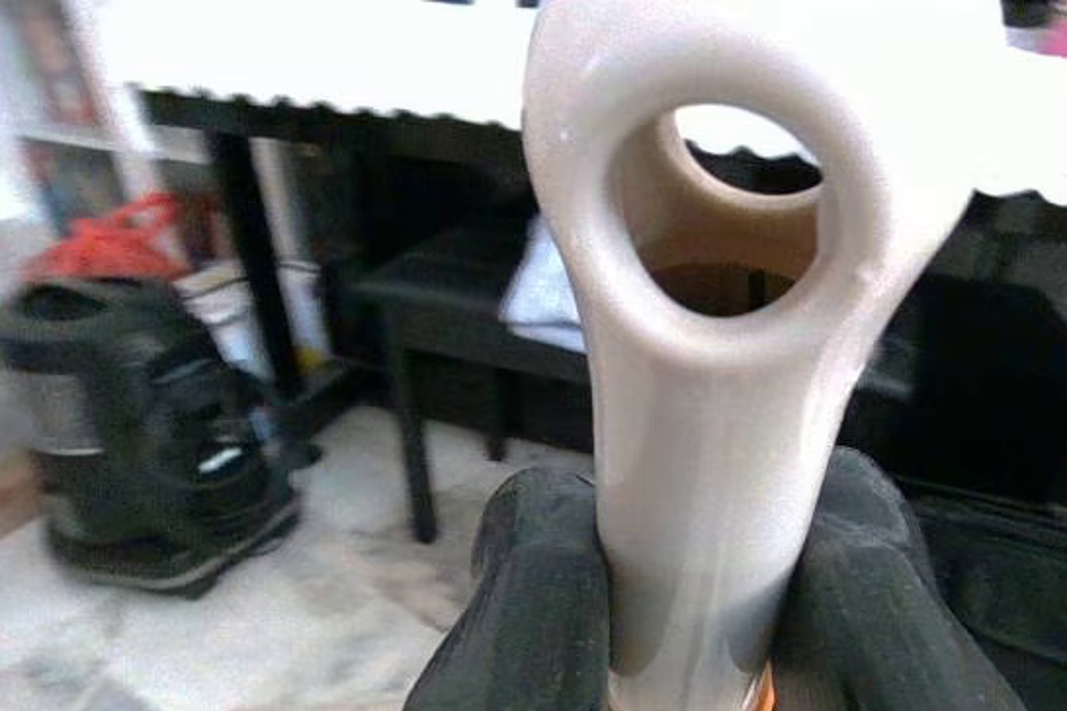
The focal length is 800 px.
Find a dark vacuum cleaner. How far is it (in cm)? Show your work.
Position in the image: (157, 448)
Edge pixels: (110, 279), (193, 595)
Apparent span = sqrt((193 - 110)^2 + (595 - 279)^2) = 327 px
Actual span ≈ 44.0 cm
Distance from the camera = focal length * actual span / apparent span = 800 * 44.0 / 327 = 107.6 cm
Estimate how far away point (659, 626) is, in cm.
8.4
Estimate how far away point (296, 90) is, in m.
0.951
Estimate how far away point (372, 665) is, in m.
1.060
